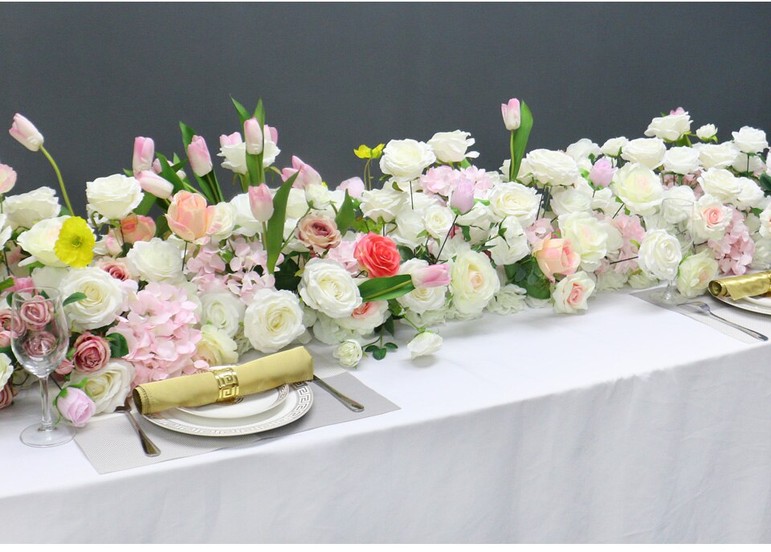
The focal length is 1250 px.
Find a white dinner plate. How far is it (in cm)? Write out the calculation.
Pixel: (239, 425)
Edge pixels: (148, 420), (310, 406)
Apparent size = √((310 - 148)² + (420 - 406)²) = 163 px
Actual size ≈ 21.9 cm
Distance = focal length · actual size / apparent size = 1250 · 21.9 / 163 = 167.9 cm
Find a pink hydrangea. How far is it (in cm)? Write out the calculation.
Pixel: (161, 333)
Edge pixels: (156, 282), (165, 378)
Apparent size = √((165 - 156)² + (378 - 282)²) = 96 px
Actual size ≈ 13.4 cm
Distance = focal length · actual size / apparent size = 1250 · 13.4 / 96 = 174.5 cm
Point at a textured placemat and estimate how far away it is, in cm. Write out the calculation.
Pixel: (128, 449)
Edge pixels: (84, 451), (393, 403)
Apparent size = √((393 - 84)² + (451 - 403)²) = 313 px
Actual size ≈ 41.3 cm
Distance = focal length · actual size / apparent size = 1250 · 41.3 / 313 = 164.9 cm
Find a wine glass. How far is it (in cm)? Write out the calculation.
Pixel: (41, 353)
Edge pixels: (34, 288), (47, 445)
Apparent size = √((47 - 34)² + (445 - 288)²) = 158 px
Actual size ≈ 19.9 cm
Distance = focal length · actual size / apparent size = 1250 · 19.9 / 158 = 157.4 cm
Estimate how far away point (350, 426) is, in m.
1.70
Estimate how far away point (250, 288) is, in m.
1.85
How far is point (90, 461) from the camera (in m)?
1.58
